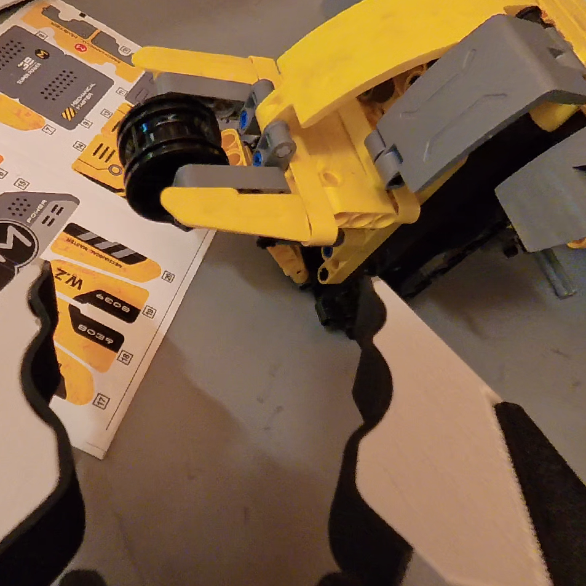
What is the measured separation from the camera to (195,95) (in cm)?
14.5

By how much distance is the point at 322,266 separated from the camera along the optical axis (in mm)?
191

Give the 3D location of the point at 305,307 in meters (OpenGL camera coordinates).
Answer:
(0.003, -0.007, -0.215)

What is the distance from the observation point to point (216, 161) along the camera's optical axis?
146 millimetres

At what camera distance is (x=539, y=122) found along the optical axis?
4.99 inches

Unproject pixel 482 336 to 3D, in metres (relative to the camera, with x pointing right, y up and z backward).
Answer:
(0.089, -0.022, -0.258)

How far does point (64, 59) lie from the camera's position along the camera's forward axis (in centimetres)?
22.1

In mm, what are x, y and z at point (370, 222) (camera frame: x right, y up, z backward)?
(21, 20, -149)

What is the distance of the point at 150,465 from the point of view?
5.97 inches

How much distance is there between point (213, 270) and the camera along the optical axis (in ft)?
0.66

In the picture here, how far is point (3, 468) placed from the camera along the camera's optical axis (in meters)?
0.07

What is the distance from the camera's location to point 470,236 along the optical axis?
16.8 cm
